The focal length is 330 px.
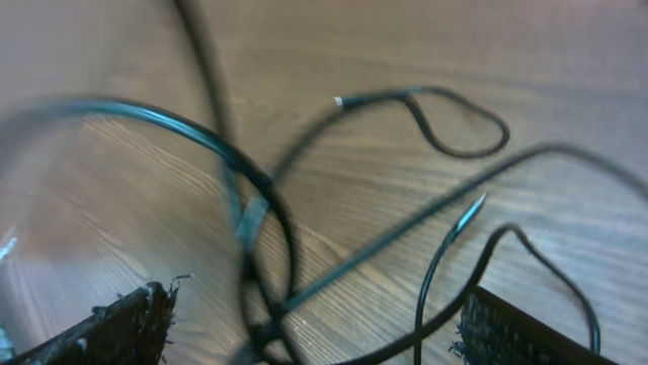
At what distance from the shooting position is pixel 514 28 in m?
0.323

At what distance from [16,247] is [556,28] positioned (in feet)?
3.252

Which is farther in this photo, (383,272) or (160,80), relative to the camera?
(160,80)

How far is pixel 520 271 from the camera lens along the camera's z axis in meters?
0.257

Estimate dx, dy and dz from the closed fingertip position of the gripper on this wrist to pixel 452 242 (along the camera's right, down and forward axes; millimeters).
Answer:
(115, 19, 193)

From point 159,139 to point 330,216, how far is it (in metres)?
0.370

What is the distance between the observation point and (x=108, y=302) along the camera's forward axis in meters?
0.487

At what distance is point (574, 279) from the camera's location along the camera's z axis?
24.0cm

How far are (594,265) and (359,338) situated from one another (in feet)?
0.635

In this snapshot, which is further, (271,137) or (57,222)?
(57,222)

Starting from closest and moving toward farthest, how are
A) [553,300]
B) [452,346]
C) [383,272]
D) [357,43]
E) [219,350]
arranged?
[553,300] → [452,346] → [383,272] → [219,350] → [357,43]

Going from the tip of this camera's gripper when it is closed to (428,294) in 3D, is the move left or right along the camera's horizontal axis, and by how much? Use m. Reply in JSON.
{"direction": "right", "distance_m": 0.093}

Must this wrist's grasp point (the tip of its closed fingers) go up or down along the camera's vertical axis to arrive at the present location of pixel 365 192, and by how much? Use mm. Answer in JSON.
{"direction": "up", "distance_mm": 23}

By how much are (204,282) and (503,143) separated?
369 mm

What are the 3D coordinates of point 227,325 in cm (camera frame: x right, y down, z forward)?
(-10.7, 16.5, 37.3)

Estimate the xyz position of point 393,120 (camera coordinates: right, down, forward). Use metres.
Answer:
(0.078, -0.066, 0.355)

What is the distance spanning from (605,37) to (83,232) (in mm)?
769

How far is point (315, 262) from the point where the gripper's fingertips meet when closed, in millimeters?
255

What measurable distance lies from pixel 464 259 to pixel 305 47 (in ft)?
1.125

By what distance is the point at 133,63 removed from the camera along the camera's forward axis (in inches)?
27.77

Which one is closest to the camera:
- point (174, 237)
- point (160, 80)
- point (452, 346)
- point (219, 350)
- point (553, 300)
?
point (553, 300)

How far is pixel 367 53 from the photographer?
40.2 cm

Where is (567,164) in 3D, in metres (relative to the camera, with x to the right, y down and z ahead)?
(0.201, -0.013, 0.265)

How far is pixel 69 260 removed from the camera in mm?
578

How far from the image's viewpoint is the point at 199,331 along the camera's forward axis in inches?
15.30

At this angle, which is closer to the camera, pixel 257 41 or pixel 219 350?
pixel 219 350

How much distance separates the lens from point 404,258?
0.996 feet
